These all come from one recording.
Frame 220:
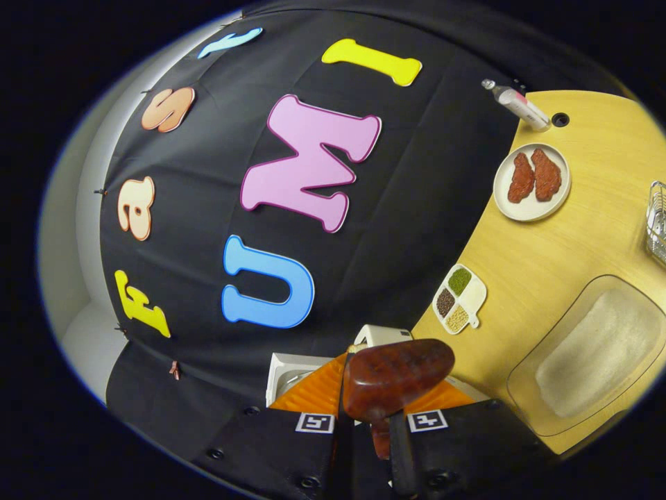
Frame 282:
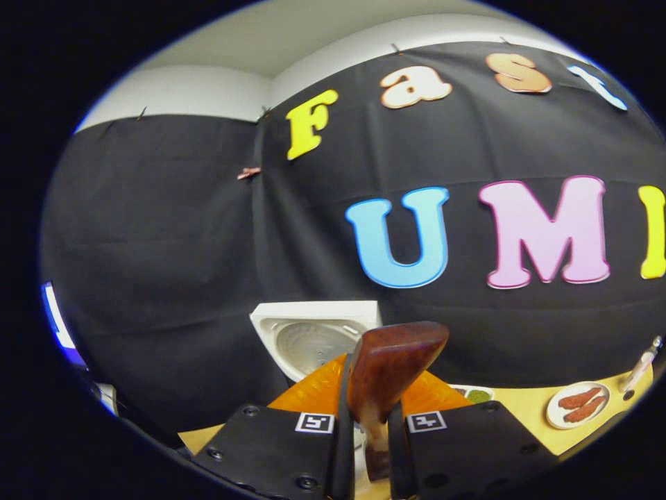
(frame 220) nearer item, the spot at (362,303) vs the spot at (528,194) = the spot at (528,194)
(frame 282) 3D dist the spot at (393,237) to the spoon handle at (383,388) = 60.8 cm
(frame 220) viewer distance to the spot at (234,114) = 48.9 cm
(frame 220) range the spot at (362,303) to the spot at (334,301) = 8.8 cm
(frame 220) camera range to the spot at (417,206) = 56.9 cm
